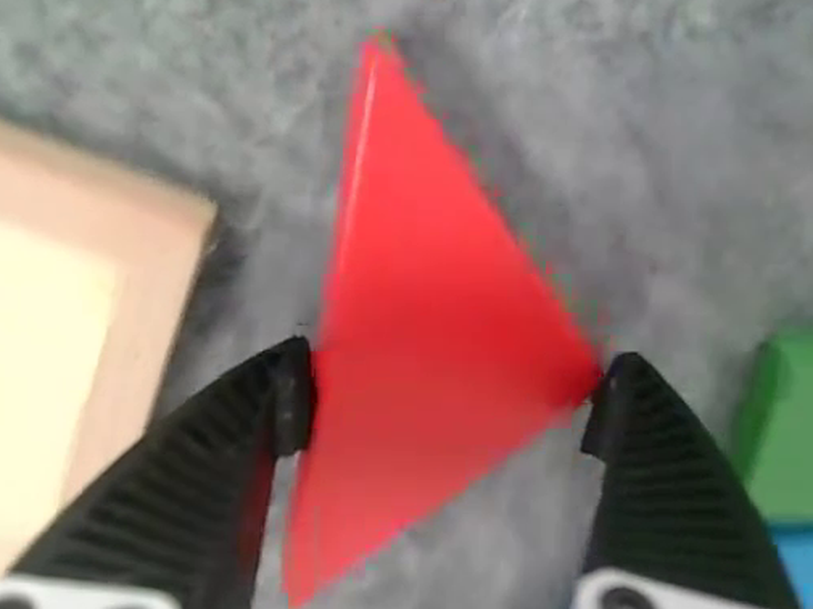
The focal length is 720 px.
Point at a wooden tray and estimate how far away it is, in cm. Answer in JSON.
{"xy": [23, 268], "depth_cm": 11.5}
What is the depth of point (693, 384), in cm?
12.7
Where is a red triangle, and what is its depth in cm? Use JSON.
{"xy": [449, 356], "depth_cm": 11.2}
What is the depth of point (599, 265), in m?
0.116
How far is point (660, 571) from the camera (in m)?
0.079
